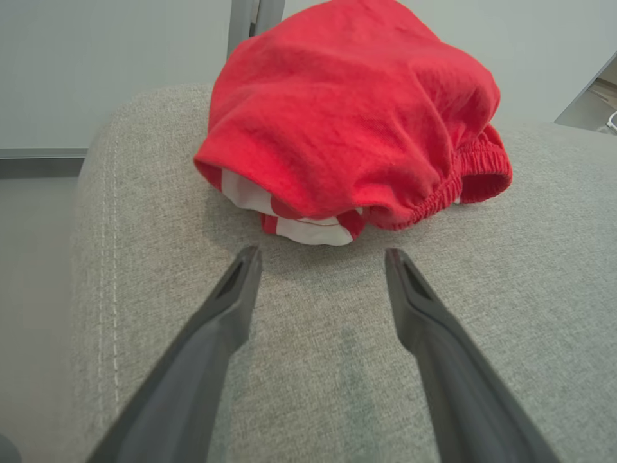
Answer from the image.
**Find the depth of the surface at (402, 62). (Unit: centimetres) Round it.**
12cm

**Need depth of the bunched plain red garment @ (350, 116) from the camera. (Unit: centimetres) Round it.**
11cm

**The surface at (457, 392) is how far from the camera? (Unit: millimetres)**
62mm

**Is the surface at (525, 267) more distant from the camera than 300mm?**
no

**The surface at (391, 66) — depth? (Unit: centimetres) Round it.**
12cm

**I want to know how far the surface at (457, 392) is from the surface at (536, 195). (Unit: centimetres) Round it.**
27cm

